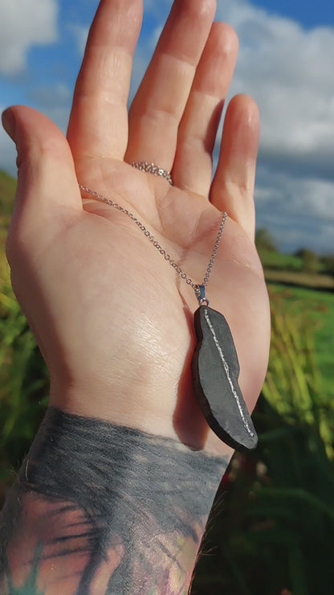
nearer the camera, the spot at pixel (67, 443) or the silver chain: the spot at pixel (67, 443)
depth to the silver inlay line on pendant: 13.7 inches
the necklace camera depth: 13.6 inches
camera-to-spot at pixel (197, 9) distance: 16.9 inches
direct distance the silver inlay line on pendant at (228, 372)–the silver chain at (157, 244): 2.8 inches
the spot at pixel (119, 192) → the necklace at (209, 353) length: 3.8 inches
